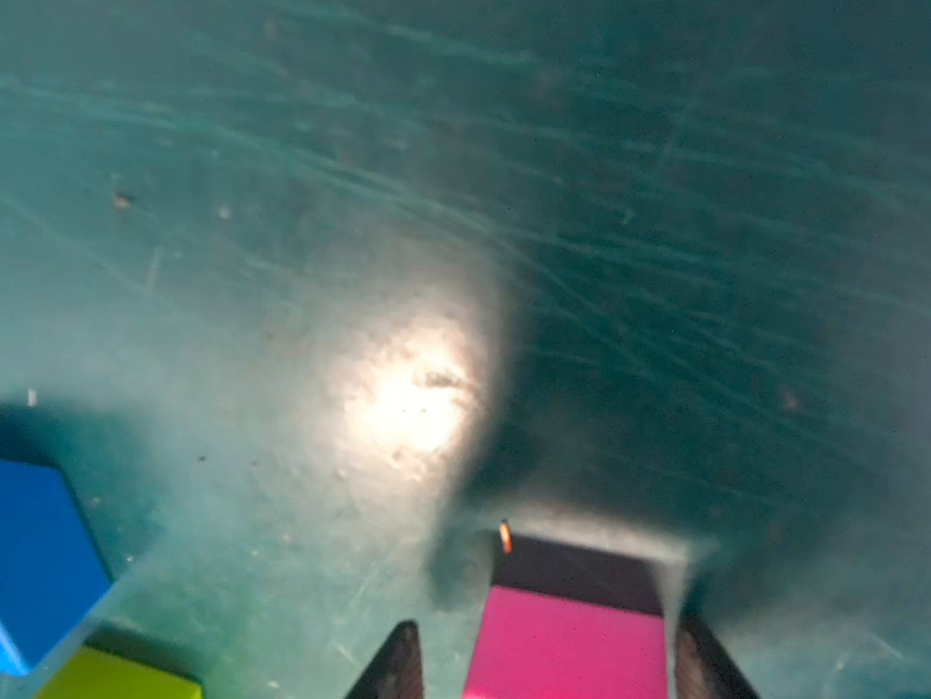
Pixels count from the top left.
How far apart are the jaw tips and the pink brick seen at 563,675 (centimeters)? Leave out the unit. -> 1.6
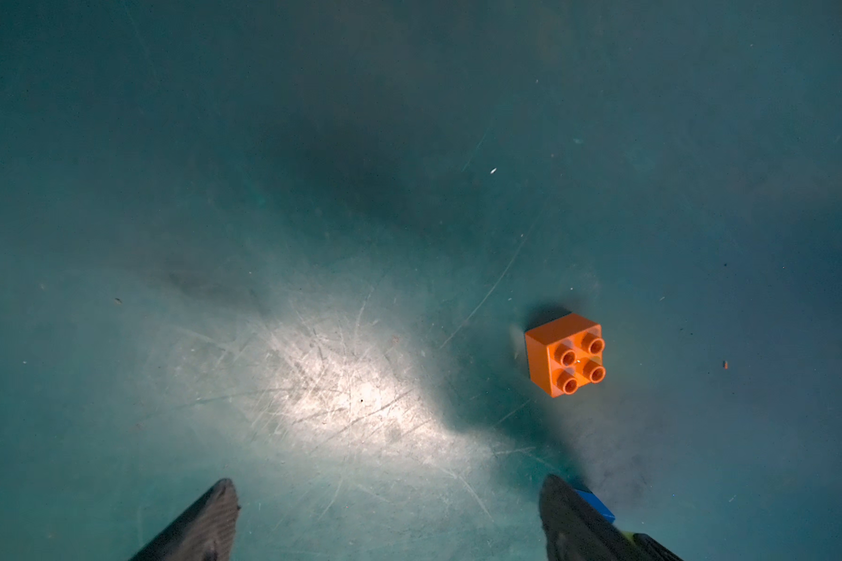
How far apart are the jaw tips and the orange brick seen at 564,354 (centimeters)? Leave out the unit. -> 11.1
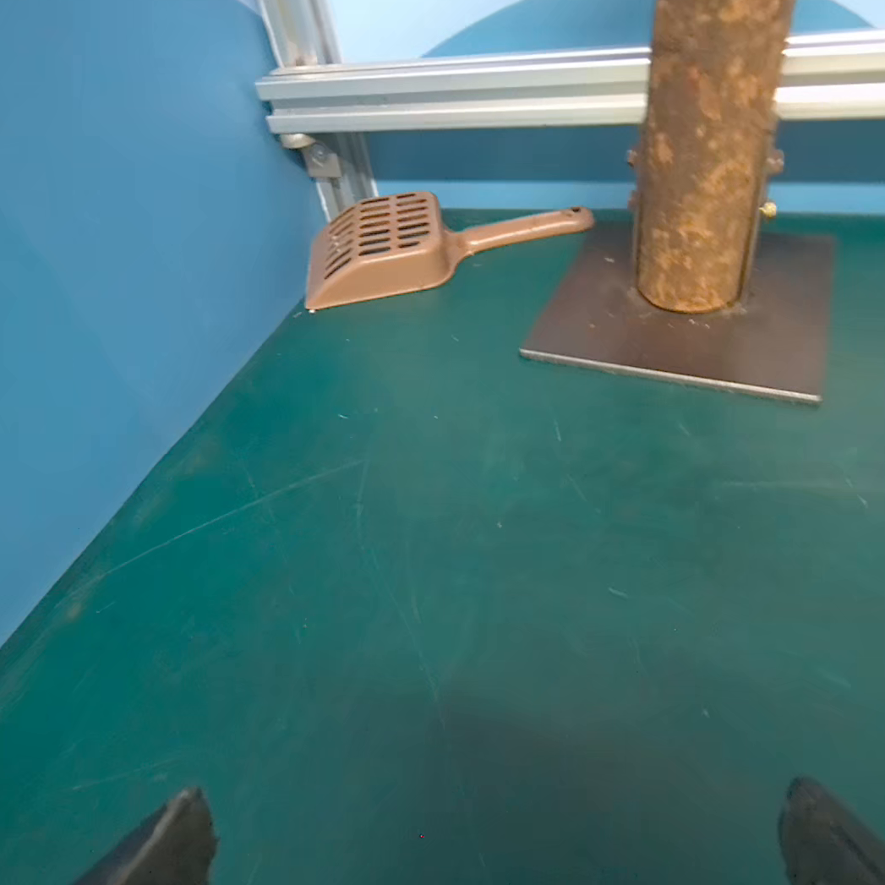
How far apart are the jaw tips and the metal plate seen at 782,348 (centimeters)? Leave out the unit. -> 23.7
